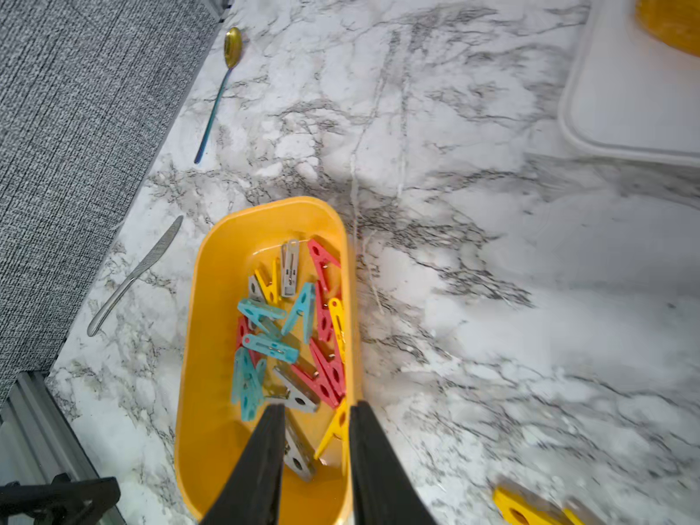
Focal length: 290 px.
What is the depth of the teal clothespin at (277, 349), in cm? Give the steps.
Physical span ≈ 5.9 cm
Edge pixels: (243, 338), (297, 356)
Span in pixels = √((297 − 243)² + (356 − 338)²) = 57 px
Distance = focal length × physical span / span in pixels = 290 × 5.9 / 57 = 30.0 cm
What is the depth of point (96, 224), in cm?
53.7
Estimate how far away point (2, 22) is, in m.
0.380
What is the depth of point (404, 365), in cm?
25.3
